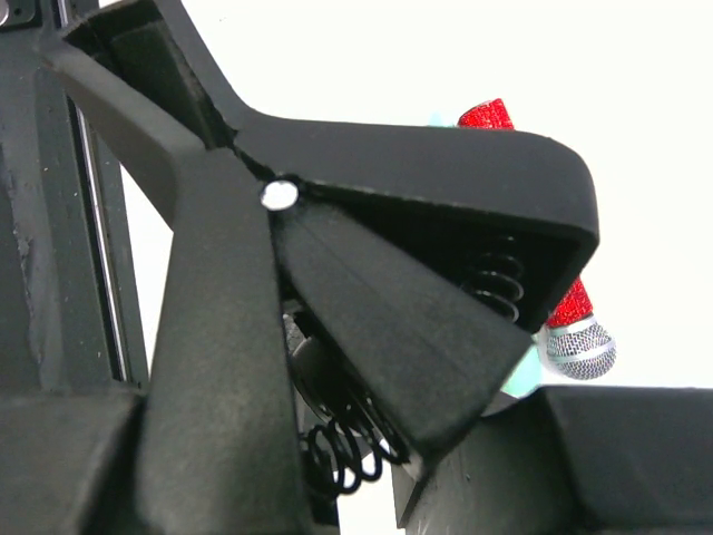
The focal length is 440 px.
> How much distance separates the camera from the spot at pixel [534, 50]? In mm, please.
374
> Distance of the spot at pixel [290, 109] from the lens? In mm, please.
378
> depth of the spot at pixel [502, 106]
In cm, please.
33.8
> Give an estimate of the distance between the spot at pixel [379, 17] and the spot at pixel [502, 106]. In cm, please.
13.7
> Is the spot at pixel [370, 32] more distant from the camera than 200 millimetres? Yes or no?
Yes.
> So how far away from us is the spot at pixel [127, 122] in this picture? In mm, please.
94
